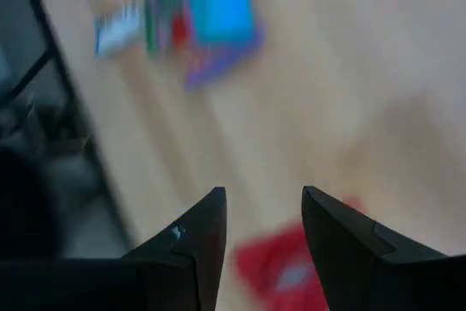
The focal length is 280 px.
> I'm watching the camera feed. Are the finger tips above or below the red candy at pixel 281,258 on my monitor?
The finger tips appear above the red candy at pixel 281,258 in the photo.
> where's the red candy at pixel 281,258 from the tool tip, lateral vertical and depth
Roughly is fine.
Approximately 2 cm right, 9 cm down and 7 cm forward.
